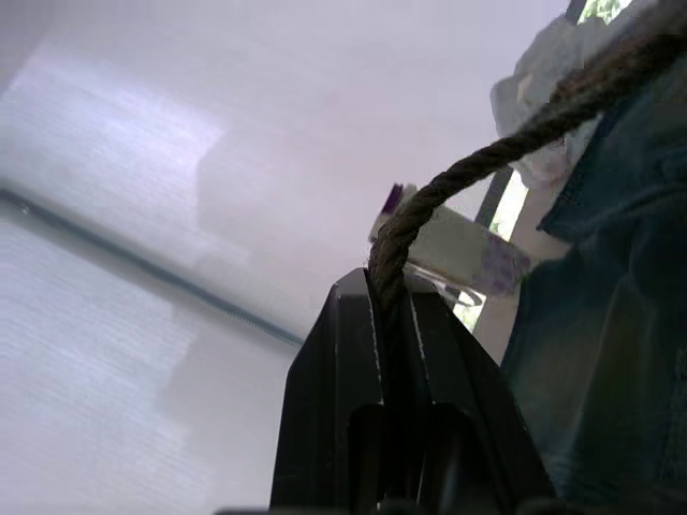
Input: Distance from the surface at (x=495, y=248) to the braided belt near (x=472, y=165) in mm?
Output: 417mm
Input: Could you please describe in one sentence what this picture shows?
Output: A black gripper is holding a dark brown, rope-like cord in front of a pale surface, with blue fabric, a whitish box with purple markings and a crumpled, translucent item on the right.
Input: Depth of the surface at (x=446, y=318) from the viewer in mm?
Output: 71mm
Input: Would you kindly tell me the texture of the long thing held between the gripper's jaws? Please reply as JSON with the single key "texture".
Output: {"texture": "twisted"}
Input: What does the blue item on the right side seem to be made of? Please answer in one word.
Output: Denim
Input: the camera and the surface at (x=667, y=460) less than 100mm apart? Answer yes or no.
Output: no
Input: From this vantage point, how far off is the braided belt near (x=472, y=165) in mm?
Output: 79mm
